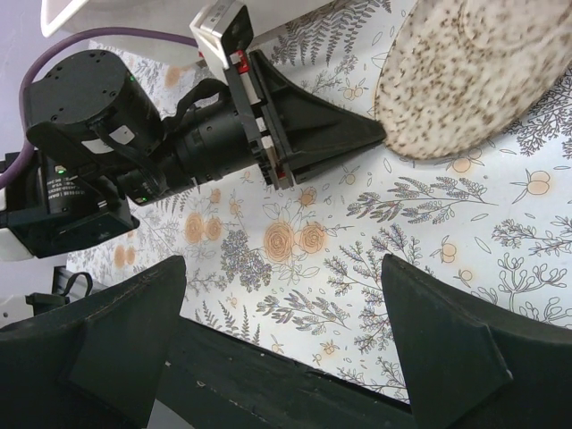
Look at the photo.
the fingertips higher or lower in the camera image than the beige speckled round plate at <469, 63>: Lower
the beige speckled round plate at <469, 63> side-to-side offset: Right by 12.7 cm
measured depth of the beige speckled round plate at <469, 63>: 23.9 cm
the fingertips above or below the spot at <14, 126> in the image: Below
